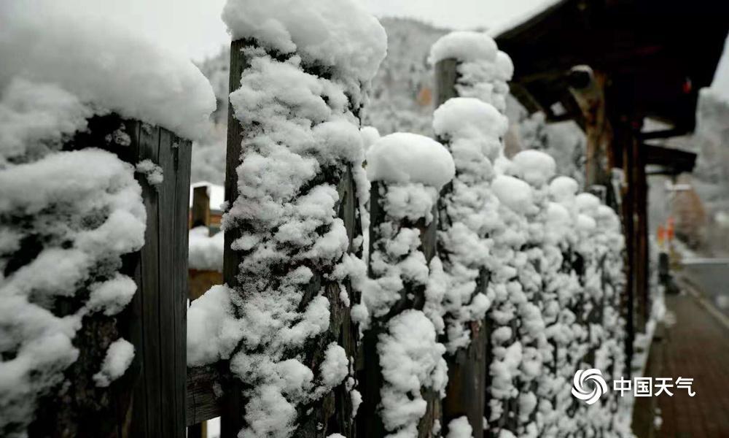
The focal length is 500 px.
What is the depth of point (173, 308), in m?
0.684
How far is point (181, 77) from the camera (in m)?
0.658
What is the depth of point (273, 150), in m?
0.741
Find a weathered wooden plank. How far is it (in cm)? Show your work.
Position in the image: (203, 395)
Edge pixels: (200, 422), (206, 366)
Size in the image = √((206 − 200)² + (422 − 366)²) = 56 px
Real size ≈ 8.2 cm
Depth = focal length × real size ÷ size in the image = 500 × 8.2 ÷ 56 = 73.2 cm
